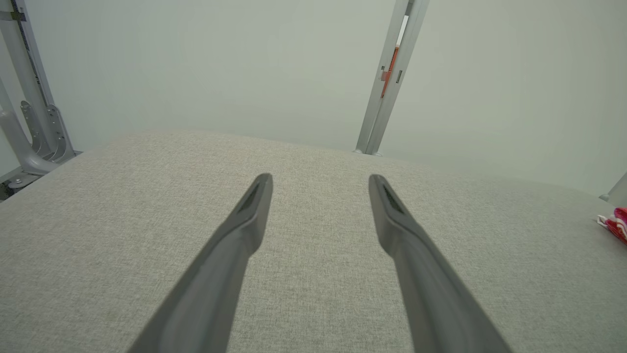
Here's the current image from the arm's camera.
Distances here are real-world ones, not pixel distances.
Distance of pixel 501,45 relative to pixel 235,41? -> approximately 28.1 in
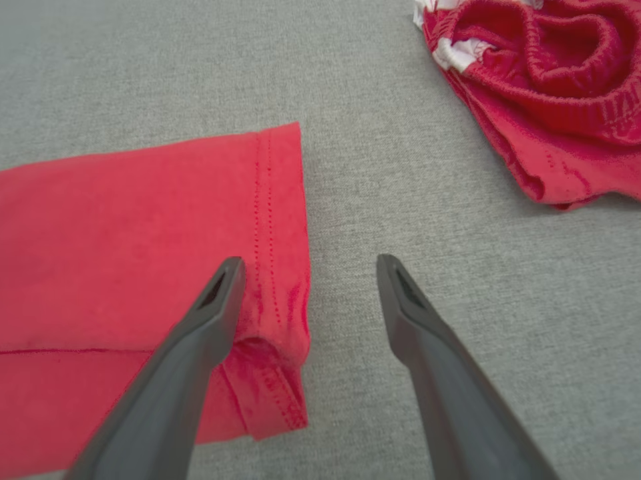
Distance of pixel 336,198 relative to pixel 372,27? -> approximately 5.3 in
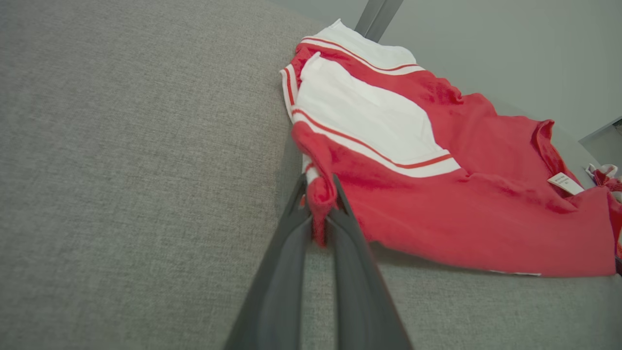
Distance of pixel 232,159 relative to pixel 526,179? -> approximately 12.1 in
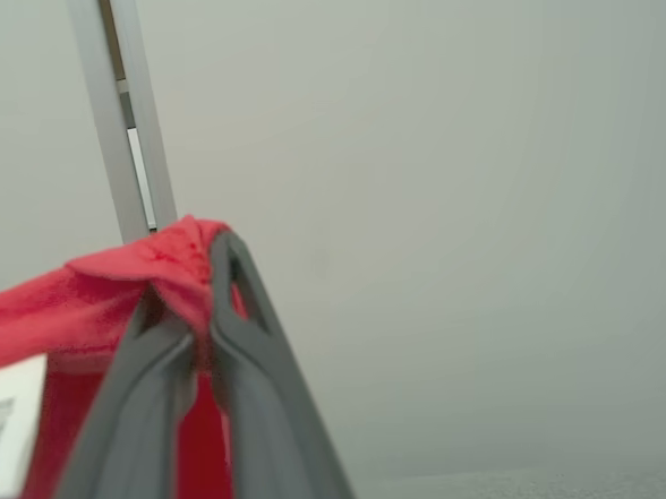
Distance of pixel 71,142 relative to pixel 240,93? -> approximately 8.9 in
